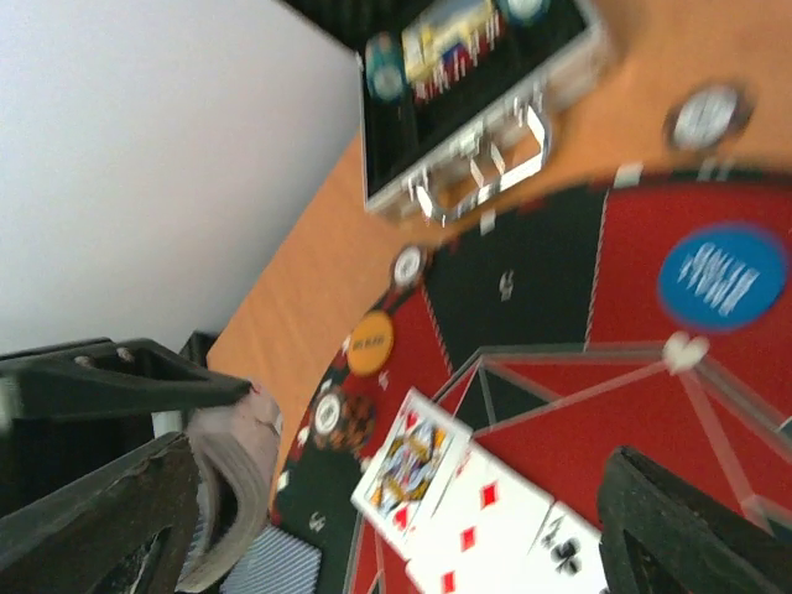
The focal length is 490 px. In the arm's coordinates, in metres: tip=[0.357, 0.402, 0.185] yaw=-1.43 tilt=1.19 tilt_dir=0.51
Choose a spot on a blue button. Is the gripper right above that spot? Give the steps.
Blue button: pixel (724, 275)
Going straight down, the gripper lands at: (675, 528)
Offset right in the image ≈ 0.050 m
Offset up in the image ≈ 0.098 m
Image right, in the arm's axes = (cos(yaw), sin(yaw)) = (cos(-1.43), sin(-1.43)) = (0.140, -0.990)
Image up, in the arm's axes = (-sin(yaw), cos(yaw)) = (0.990, 0.140)
Move = offset right × image right + offset up × image up = 0.050 × (0.140, -0.990) + 0.098 × (0.990, 0.140) = (0.104, -0.036) m
New position = tip + move = (0.357, 0.402) + (0.104, -0.036) = (0.461, 0.366) m
Length of the move = √(0.104² + (-0.036)²) = 0.110 m
Lined up (within 0.02 m)? 0.110 ≥ 0.02, so no
